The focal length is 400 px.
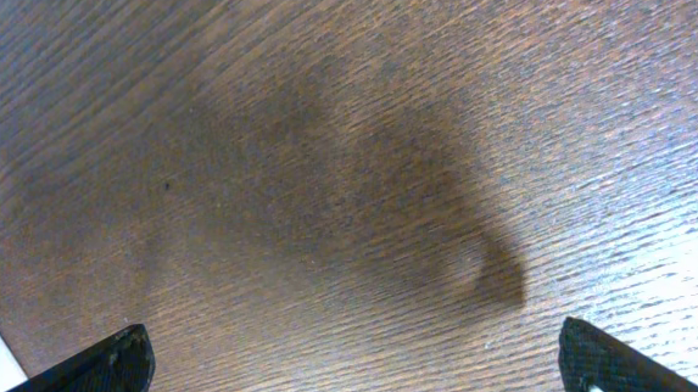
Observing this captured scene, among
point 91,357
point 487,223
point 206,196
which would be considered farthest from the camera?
point 206,196

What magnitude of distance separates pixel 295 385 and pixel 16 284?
5.15 inches

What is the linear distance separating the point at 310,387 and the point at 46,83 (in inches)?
5.65

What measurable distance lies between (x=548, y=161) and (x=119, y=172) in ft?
0.45

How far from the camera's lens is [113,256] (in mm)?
148

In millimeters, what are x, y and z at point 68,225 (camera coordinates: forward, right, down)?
(151, -109, 12)

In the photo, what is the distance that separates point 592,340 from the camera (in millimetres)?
82

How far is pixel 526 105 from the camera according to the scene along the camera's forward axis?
10.2 centimetres

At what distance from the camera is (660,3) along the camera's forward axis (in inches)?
3.56

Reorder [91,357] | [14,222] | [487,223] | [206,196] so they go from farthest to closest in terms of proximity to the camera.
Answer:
[14,222] > [206,196] > [487,223] > [91,357]

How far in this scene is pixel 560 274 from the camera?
0.11 m

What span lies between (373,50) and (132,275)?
0.12 meters

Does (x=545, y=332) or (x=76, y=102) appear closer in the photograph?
(x=545, y=332)

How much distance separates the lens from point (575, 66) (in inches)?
3.83

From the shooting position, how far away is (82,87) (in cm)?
13.5

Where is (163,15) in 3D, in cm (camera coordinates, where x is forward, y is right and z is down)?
(12.1, -5.7, -5.6)

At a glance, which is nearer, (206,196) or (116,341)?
(116,341)

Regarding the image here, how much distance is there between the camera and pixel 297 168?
121 mm

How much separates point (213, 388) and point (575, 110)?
0.506 feet

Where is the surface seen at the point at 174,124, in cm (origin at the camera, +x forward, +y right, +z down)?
(12.9, -5.7, -2.3)

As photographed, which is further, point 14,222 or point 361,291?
point 14,222

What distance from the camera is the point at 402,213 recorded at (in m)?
0.12

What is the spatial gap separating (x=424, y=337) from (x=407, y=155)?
57 mm
